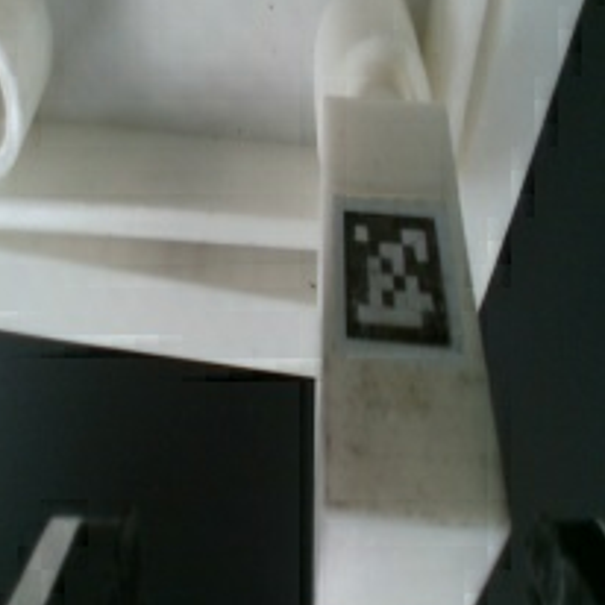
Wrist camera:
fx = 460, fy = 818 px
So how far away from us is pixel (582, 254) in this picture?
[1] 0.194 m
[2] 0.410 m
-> 1
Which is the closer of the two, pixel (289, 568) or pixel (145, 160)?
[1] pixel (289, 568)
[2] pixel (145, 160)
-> 2
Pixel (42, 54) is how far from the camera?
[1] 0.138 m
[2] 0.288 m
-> 1
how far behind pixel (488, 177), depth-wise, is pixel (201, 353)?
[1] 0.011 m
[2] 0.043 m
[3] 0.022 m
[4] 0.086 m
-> 3
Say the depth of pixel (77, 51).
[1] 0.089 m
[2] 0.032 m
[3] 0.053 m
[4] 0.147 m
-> 4
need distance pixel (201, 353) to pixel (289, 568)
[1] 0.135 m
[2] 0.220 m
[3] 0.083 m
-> 1
